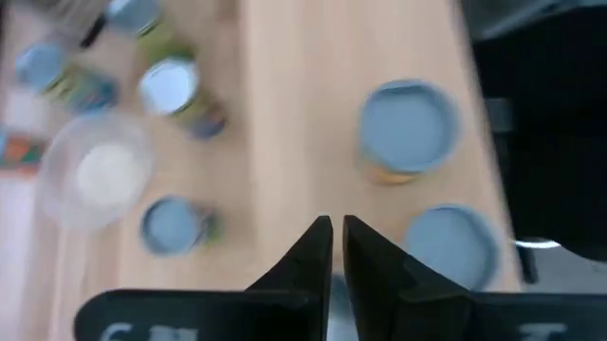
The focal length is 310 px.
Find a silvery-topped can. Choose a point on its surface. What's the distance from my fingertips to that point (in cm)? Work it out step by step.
Where the fingertips would meet: at (334, 227), depth ≈ 11.0 cm
Silvery-topped can: at (74, 85), depth ≈ 40.5 cm
Forward = object depth − fingertip depth = 40.5 − 11.0 = 29.5 cm
Right of the fingertips ≈ -31.9 cm
Down from the fingertips ≈ -13.7 cm
Straight-line distance = √(forward² + right² + down²) = √(29.5² + (-31.9)² + (-13.7)²) = 45.6 cm
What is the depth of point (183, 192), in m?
0.426
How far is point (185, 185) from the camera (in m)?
0.428
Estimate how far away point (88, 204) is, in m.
0.425
